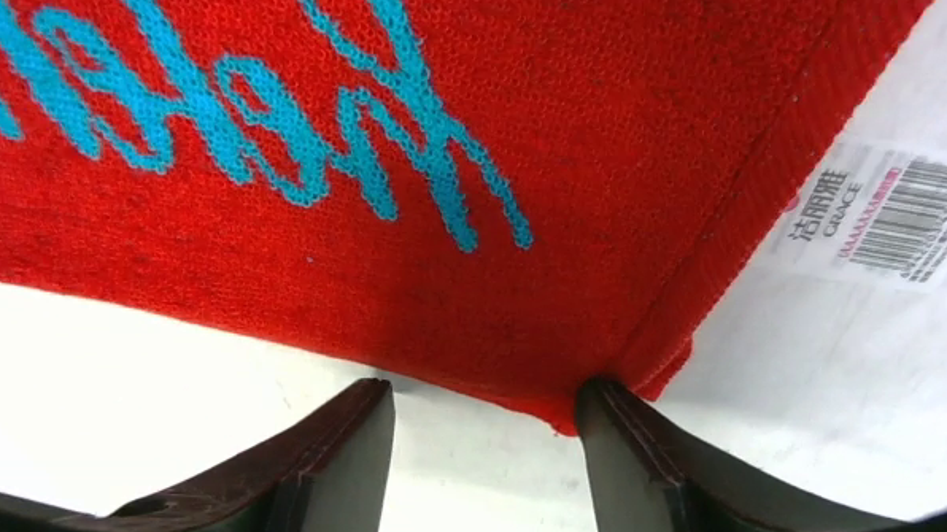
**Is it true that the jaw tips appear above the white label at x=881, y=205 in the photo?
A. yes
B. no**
B

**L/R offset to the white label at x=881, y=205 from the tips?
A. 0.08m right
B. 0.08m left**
A

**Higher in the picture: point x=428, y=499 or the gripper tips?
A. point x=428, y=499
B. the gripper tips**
B

